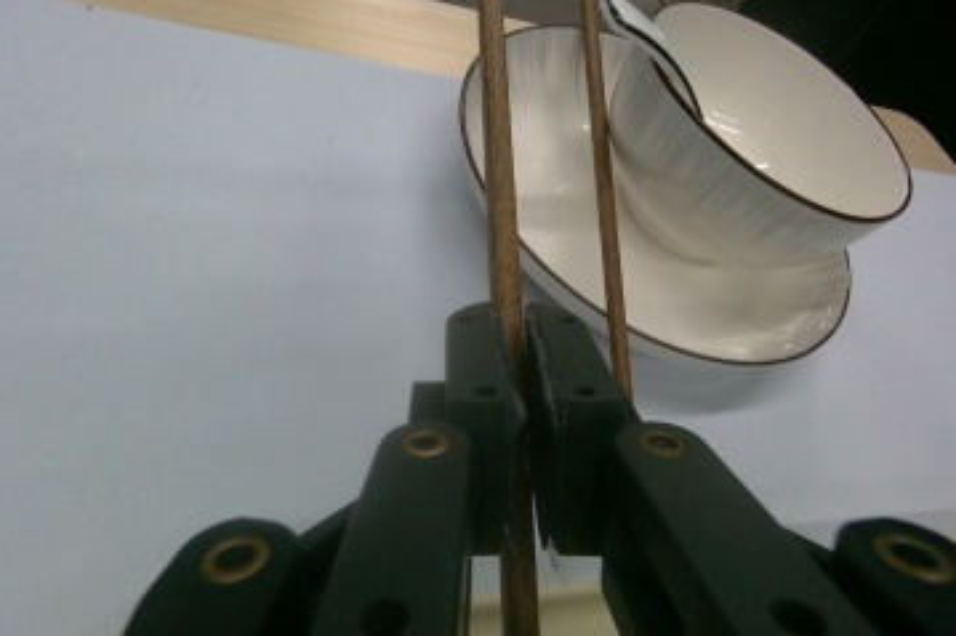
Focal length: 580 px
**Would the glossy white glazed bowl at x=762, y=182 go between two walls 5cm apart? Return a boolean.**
False

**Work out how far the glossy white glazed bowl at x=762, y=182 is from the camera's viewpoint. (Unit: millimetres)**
179

